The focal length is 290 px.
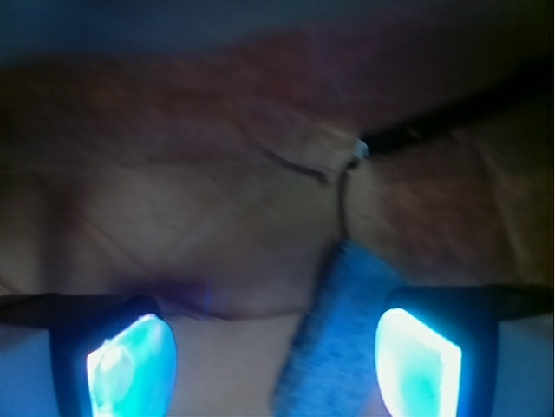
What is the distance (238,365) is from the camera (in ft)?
0.336

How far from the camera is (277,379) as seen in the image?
0.345 ft

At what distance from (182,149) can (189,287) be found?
51mm

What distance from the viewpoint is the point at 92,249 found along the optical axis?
9.4cm

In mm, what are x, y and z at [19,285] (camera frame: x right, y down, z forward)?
(-78, 23, 84)

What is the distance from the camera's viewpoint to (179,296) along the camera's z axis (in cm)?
10.0

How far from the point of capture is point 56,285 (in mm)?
88

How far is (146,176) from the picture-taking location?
10.3 cm

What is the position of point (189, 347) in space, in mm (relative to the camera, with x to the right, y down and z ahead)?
(-26, 47, 99)

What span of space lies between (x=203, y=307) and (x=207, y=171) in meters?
0.050

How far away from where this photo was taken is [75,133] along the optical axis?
0.306 feet

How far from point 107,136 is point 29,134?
25 millimetres

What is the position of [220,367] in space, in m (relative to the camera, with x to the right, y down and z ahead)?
(-0.015, 0.056, 0.101)

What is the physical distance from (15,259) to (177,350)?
61mm

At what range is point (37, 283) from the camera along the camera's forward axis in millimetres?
86

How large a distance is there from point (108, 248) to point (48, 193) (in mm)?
27

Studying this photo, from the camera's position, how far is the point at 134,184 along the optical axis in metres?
0.101

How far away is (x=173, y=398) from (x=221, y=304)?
0.036 m
